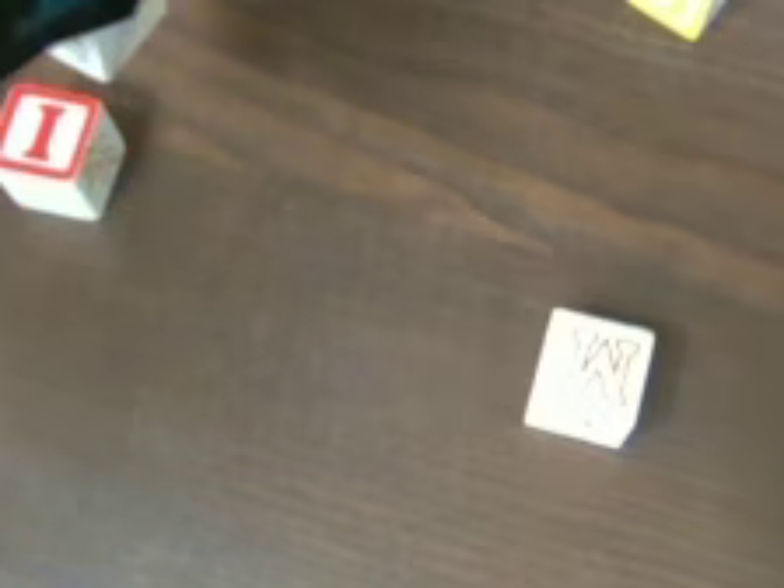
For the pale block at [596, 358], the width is 3.0 cm.
